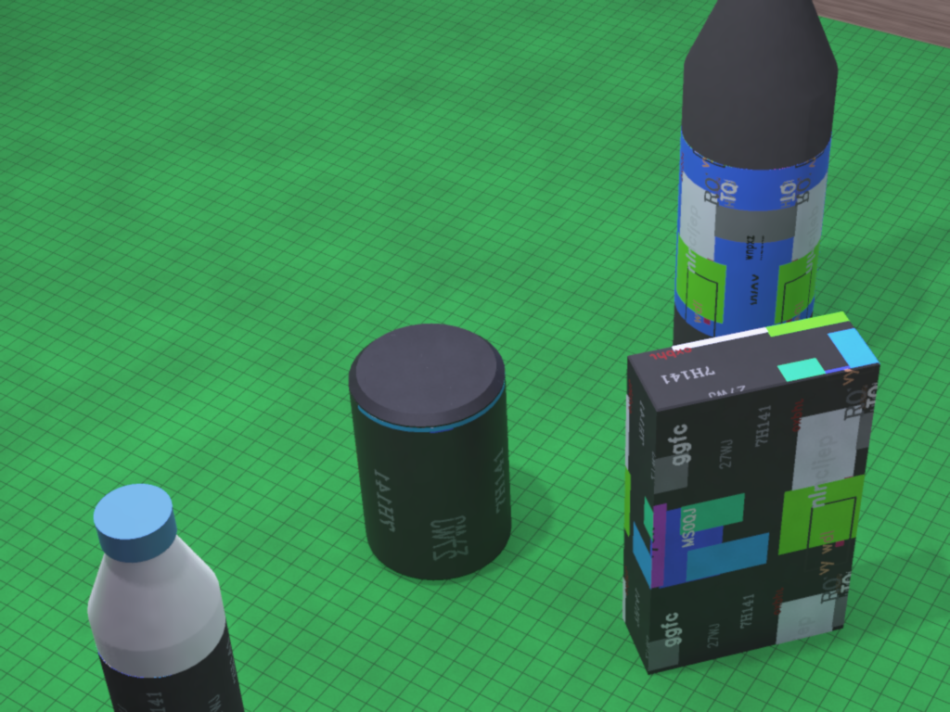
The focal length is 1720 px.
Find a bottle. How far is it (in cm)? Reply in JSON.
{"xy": [158, 612], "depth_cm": 67.0}
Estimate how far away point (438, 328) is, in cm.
82.8
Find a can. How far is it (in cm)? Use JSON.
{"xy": [432, 450], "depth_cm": 79.0}
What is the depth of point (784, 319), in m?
0.92
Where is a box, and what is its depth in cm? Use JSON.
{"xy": [744, 489], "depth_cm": 73.7}
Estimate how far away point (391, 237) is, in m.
1.08
